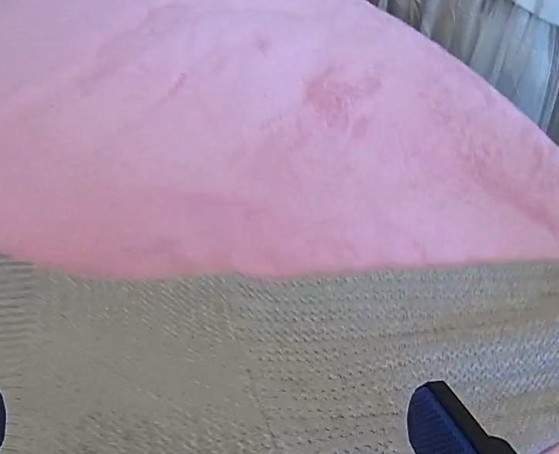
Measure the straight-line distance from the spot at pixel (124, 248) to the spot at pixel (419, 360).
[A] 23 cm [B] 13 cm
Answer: A
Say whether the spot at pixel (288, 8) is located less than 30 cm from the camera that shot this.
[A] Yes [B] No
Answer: B
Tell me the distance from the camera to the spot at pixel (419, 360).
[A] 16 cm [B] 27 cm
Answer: B
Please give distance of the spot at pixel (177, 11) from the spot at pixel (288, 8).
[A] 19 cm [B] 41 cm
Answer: A
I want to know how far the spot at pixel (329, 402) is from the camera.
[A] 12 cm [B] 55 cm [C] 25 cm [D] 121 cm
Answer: C
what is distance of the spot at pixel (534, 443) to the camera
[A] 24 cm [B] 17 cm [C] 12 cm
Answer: A
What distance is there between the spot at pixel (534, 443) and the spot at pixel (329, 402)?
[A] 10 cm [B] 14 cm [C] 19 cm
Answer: B
